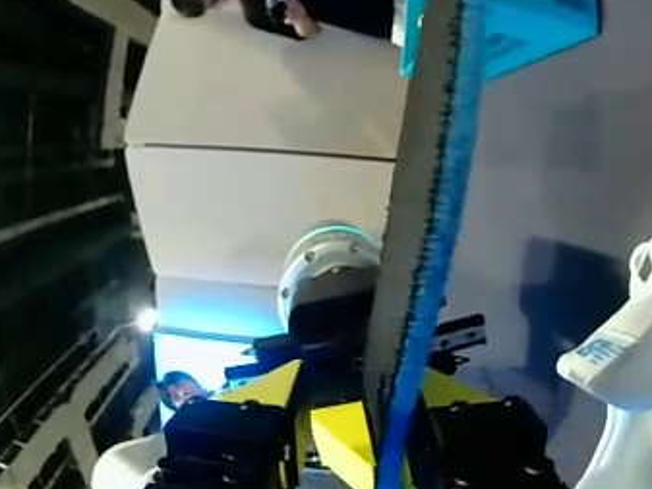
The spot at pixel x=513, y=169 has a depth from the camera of 0.53 m.
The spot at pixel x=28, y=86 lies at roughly 3.43 m from the camera.
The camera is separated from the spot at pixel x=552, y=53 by 0.40 m.
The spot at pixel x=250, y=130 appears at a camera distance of 1.62 m.
